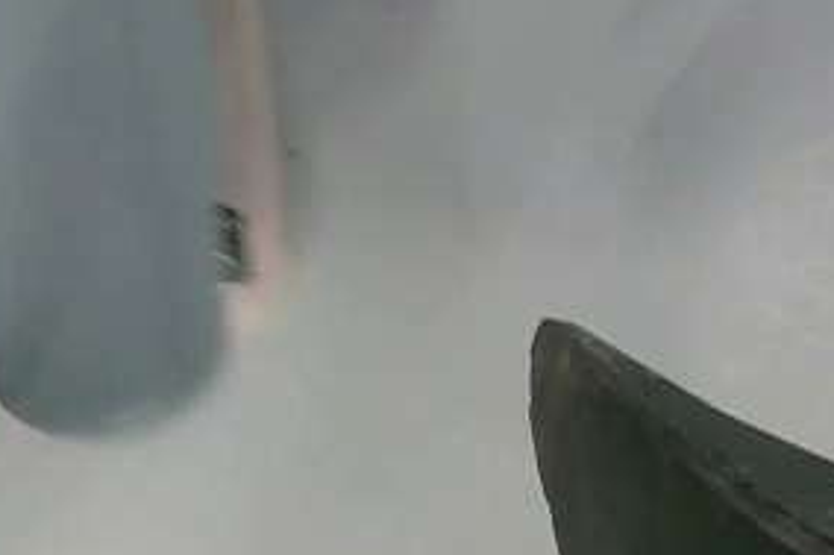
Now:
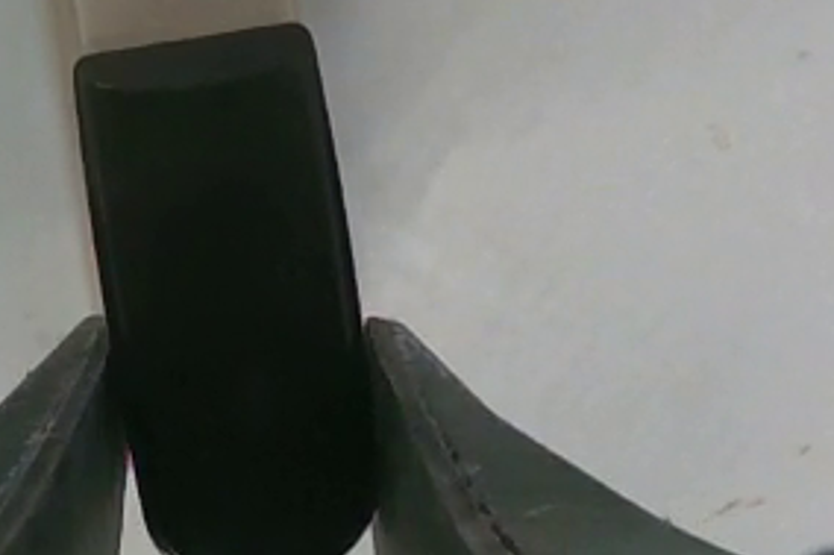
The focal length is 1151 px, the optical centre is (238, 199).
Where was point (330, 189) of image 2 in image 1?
moved
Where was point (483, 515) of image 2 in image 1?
on the gripper
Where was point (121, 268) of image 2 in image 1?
moved
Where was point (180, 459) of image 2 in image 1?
moved
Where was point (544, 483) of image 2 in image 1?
on the gripper
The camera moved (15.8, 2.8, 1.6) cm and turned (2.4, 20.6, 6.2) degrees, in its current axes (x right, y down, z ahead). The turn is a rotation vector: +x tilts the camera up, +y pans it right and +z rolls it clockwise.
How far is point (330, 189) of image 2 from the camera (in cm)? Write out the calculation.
Same point in image 1: it moved, so can't triangulate
Depth ~ 13.1 cm
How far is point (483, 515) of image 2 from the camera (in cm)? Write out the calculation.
Same point in image 1: it moves with the camera, so can't triangulate
Depth ~ 8.2 cm
